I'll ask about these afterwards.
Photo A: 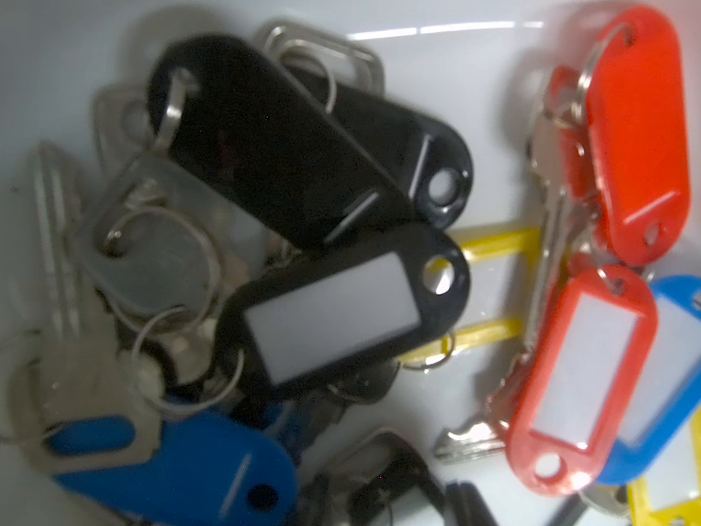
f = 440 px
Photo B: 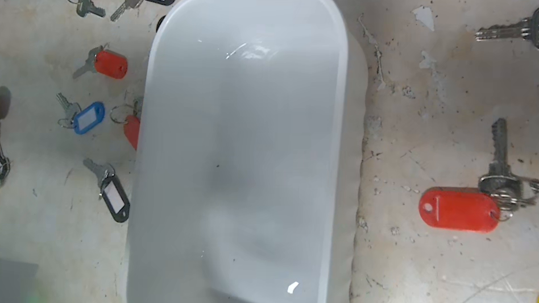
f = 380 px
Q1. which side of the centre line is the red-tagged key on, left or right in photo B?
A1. Right.

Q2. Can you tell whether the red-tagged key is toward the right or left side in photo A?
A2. Right.

